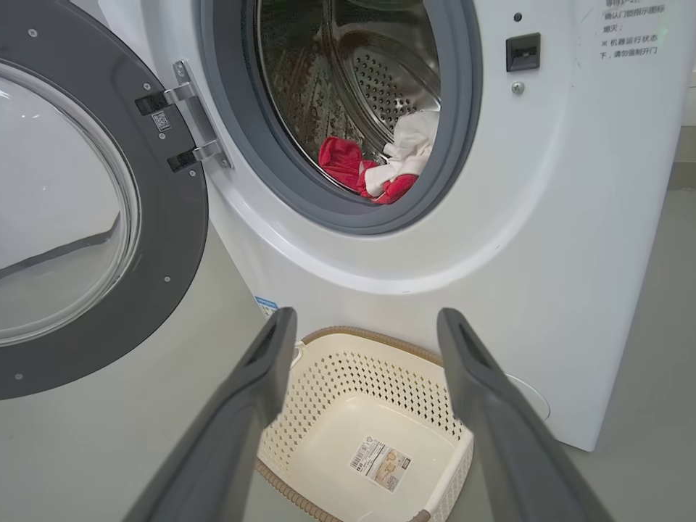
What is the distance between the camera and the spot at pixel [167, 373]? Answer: 762mm.
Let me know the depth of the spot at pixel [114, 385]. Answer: 770mm.
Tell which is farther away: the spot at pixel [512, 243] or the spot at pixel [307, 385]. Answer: The spot at pixel [307, 385].
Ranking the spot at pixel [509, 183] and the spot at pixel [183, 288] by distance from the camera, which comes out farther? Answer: The spot at pixel [183, 288].
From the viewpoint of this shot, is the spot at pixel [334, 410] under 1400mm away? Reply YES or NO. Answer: YES.
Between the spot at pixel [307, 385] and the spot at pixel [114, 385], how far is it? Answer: 500mm.
